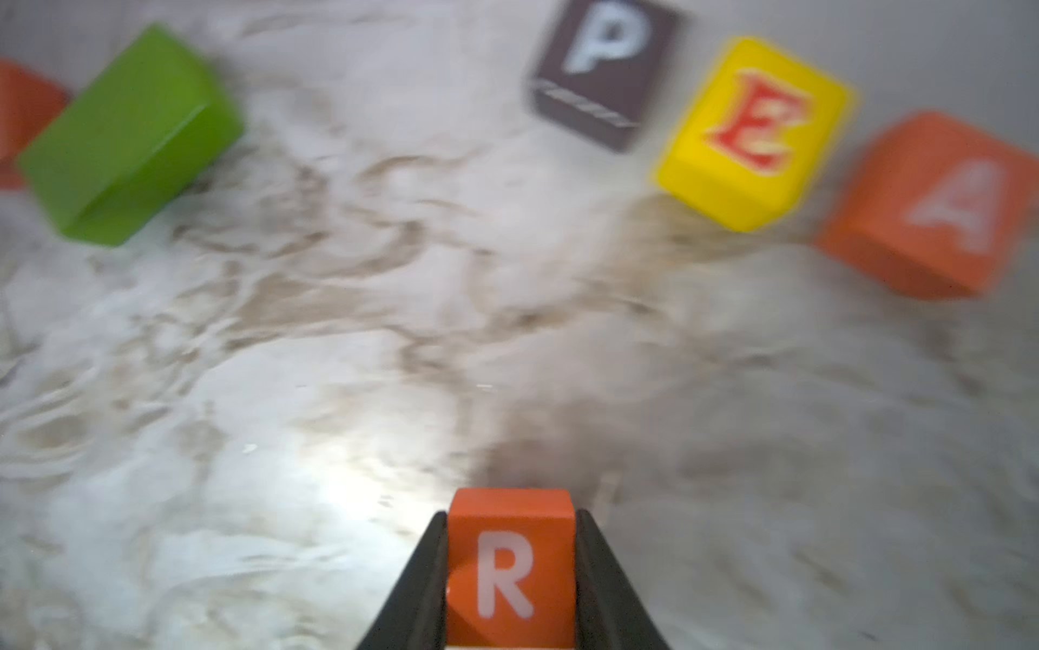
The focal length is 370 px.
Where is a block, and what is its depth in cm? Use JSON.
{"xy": [770, 114], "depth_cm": 8.1}
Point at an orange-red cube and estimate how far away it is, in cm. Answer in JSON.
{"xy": [925, 226], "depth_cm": 8.0}
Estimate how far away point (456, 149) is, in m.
0.11
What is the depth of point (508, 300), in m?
0.11
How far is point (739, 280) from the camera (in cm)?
9.9
